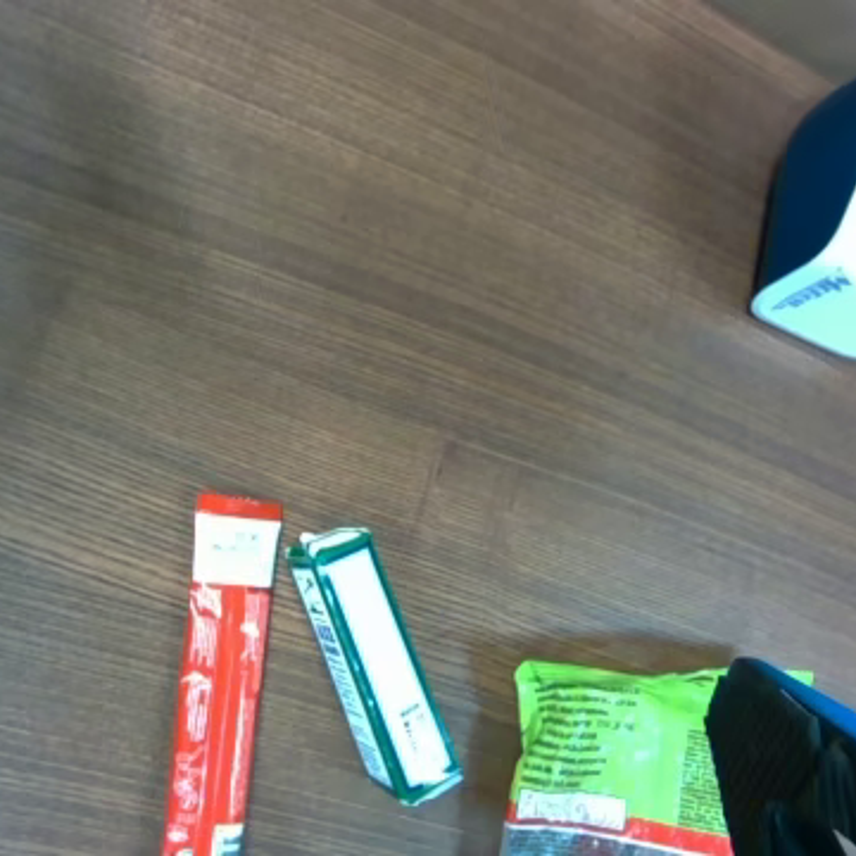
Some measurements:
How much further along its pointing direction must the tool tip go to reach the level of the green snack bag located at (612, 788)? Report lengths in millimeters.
141

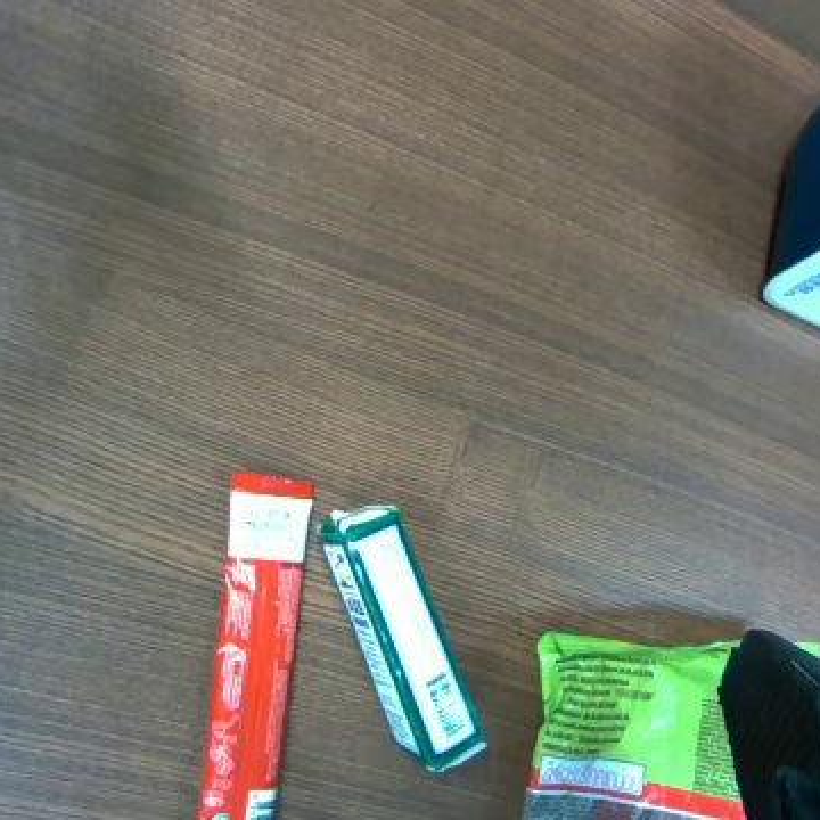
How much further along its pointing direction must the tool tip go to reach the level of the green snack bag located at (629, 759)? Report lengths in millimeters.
140

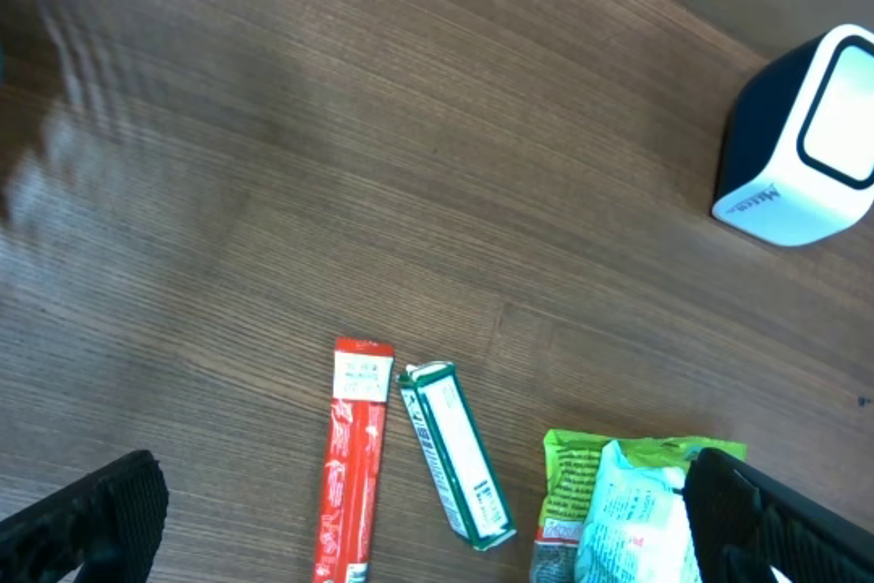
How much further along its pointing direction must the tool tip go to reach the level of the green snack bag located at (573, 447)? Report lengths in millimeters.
166

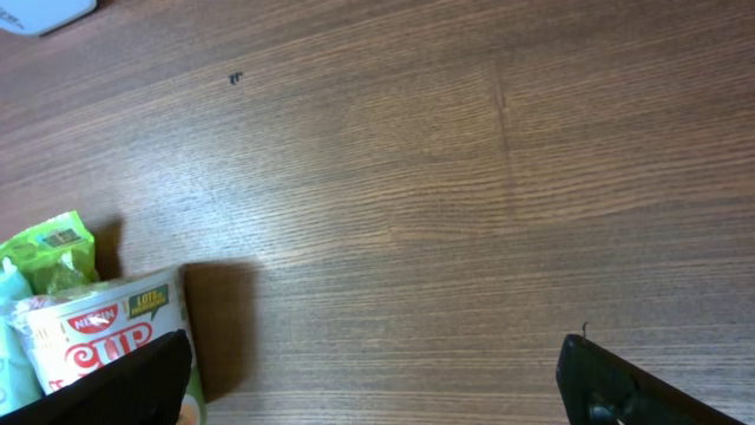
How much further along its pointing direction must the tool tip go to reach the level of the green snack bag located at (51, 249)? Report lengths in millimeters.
172

